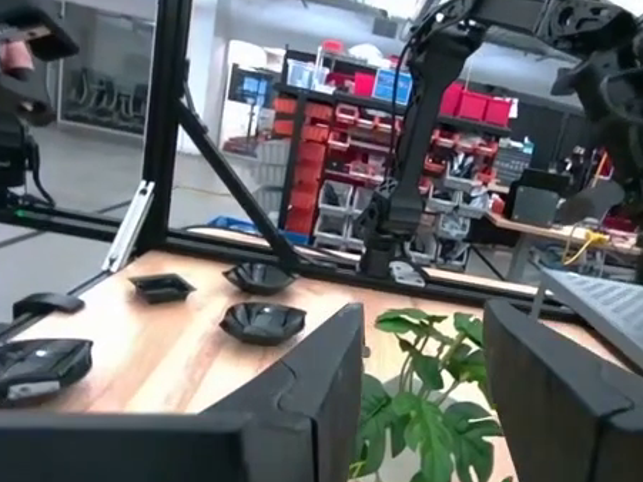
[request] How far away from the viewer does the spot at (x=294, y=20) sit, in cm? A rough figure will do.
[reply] Depth: 455 cm.
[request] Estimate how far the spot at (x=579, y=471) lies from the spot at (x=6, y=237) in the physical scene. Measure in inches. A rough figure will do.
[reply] Best guess: 132 in.
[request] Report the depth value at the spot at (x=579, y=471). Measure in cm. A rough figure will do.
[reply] That's 6 cm.
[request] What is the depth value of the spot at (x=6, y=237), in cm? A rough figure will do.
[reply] It's about 286 cm away.
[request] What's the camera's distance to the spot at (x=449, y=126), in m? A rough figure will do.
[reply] Roughly 2.15 m.
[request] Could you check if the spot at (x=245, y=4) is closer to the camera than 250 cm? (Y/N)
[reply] N
